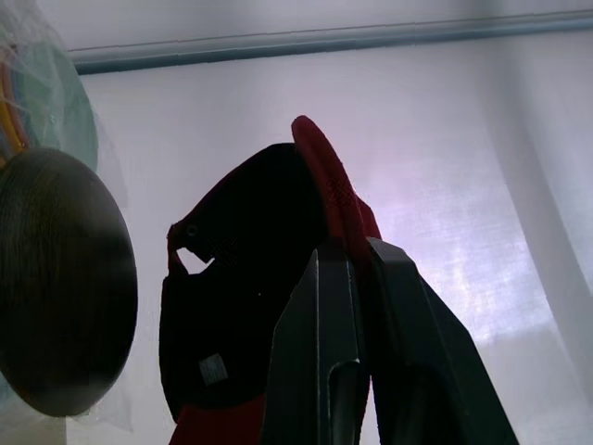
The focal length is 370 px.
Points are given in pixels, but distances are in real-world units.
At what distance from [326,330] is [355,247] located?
0.026 m

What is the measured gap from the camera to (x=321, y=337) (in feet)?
0.206

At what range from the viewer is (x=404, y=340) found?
0.063m

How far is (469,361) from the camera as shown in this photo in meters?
0.062

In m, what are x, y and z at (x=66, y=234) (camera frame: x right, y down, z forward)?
(-0.096, 0.005, 0.154)

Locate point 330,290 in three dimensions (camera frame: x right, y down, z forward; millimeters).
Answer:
(7, 13, 71)

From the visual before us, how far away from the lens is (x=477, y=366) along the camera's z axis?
61 millimetres

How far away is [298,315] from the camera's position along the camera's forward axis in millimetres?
67

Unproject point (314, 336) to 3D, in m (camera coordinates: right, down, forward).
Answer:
(0.004, 0.020, 0.063)

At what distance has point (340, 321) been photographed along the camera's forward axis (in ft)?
0.213

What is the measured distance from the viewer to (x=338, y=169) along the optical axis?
10.2 cm

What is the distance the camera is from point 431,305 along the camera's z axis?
70 mm

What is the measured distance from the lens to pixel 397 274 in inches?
2.92
